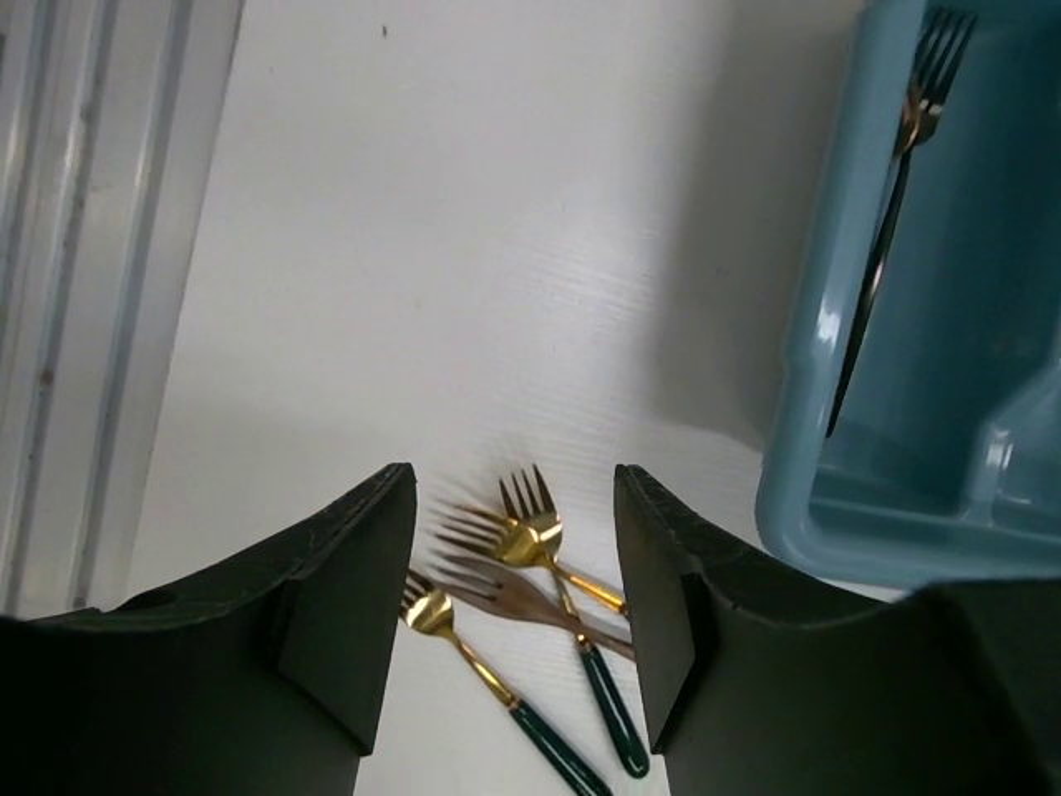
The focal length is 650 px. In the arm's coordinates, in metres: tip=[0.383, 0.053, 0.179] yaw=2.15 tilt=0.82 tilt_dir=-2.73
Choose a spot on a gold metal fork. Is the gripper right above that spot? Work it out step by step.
Gold metal fork: pixel (425, 604)
Spot straight below the gripper: (462, 410)
Error right in the picture ≈ -0.020 m
Error up in the picture ≈ -0.097 m
Picture right, in the arm's axes = (cos(yaw), sin(yaw)) = (cos(2.15), sin(2.15)) = (-0.547, 0.837)
Picture up, in the arm's axes = (-sin(yaw), cos(yaw)) = (-0.837, -0.547)
Move = error right × picture right + error up × picture up = -0.020 × (-0.547, 0.837) + (-0.097) × (-0.837, -0.547) = (0.092, 0.036) m
Target = tip + move = (0.383, 0.053) + (0.092, 0.036) = (0.475, 0.089) m
Distance to move = √(0.092² + 0.036²) = 0.099 m
Lined up (within 0.02 m)? 0.099 ≥ 0.02, so no
